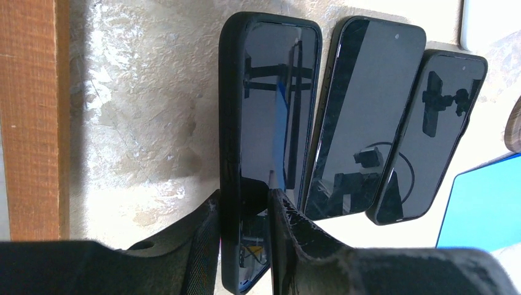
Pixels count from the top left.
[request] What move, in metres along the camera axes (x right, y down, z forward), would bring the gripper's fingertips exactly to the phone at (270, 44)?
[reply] (0.011, -0.074, -0.026)
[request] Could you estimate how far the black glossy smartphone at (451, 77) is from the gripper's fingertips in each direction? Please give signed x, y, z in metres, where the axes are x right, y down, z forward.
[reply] (0.149, -0.080, 0.049)
